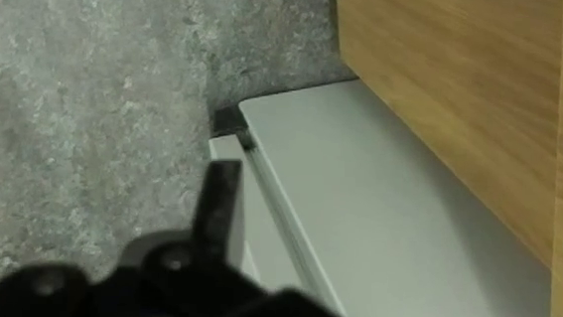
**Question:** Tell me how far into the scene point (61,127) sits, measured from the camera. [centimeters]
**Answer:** 105.6

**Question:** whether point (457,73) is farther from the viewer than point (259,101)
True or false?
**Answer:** false

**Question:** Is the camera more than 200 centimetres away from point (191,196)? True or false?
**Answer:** false

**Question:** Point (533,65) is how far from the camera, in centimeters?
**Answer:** 46.8

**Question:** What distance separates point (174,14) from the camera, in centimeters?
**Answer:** 101.9

